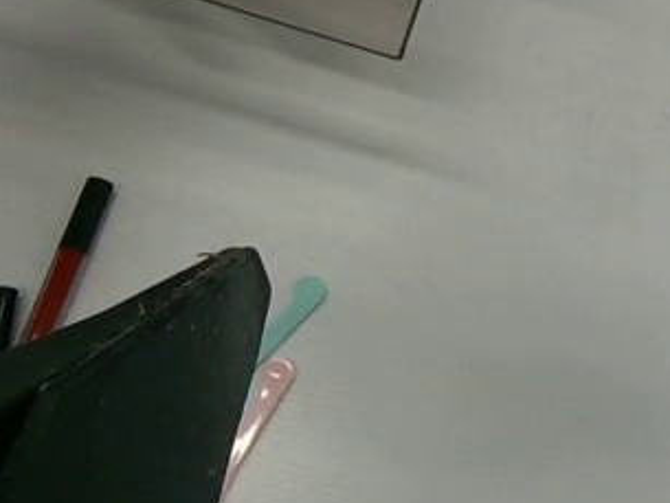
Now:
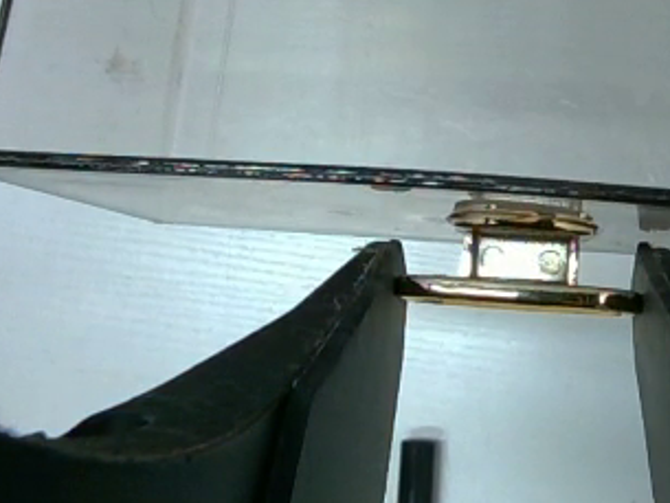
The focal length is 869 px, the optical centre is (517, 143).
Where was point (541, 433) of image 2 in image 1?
[194, 203]
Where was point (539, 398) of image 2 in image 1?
[199, 180]
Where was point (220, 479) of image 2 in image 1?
on the gripper
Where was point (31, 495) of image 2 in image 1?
on the gripper
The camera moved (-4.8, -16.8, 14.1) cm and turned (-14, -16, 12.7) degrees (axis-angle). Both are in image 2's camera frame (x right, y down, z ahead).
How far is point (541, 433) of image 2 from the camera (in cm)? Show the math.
In image 1: (194, 203)
Lens distortion: small
Corrected for the turn = (194, 203) rotated by (14, 16, -12.7) degrees = (445, 32)
Disparity in y = 32 − 433 = -401 px
Pixels from centre = 32 − 143 = -111 px
Depth = (focal length × move down − pixels from centre × move ahead) / disparity = (869 × (-16.8) − (-111) × 14.1) / (-401) = (-14599.2 − (-1565.1)) / (-401) = -13034.1 / (-401) = 32.5 cm
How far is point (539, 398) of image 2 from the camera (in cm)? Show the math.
In image 1: (199, 180)
Lens distortion: small
Corrected for the turn = (199, 180) rotated by (14, 16, -12.7) degrees = (444, 10)
Disparity in y = 10 − 398 = -388 px
Pixels from centre = 10 − 143 = -133 px
Depth = (focal length × move down − pixels from centre × move ahead) / disparity = (869 × (-16.8) − (-133) × 14.1) / (-388) = (-14599.2 − (-1875.3)) / (-388) = -12723.9 / (-388) = 32.8 cm
